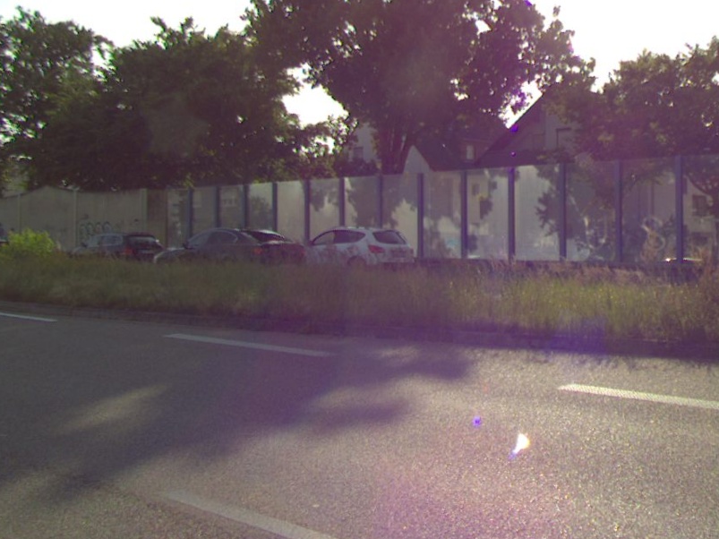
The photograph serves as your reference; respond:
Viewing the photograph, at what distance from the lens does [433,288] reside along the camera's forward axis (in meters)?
11.8

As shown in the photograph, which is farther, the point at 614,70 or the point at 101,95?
the point at 101,95

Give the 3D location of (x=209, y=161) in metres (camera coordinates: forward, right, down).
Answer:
(51.76, -8.25, -5.96)

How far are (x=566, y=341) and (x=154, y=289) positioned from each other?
7.18 metres

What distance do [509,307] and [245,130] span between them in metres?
36.1

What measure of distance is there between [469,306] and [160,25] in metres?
43.6

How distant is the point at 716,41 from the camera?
91.7 feet

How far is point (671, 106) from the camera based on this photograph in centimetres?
2572

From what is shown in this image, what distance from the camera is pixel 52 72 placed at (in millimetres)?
62911

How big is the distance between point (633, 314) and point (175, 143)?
36444mm

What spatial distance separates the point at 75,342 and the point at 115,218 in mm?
33318

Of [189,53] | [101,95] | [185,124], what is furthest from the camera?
[101,95]

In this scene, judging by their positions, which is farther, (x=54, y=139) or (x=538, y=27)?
(x=54, y=139)

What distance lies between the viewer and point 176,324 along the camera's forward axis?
13.1 metres

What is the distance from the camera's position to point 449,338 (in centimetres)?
1044

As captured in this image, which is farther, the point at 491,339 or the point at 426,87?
the point at 426,87

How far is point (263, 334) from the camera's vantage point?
38.1 ft

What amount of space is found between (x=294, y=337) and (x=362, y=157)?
5529 centimetres

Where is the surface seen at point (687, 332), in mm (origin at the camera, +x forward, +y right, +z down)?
(9081, 3445, 665)

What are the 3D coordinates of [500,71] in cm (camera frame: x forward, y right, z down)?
(3471, 560, -765)

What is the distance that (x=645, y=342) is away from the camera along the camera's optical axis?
9.09 metres

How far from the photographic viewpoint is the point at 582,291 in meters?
11.1

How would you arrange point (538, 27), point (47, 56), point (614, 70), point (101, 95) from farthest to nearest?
point (47, 56) → point (101, 95) → point (538, 27) → point (614, 70)
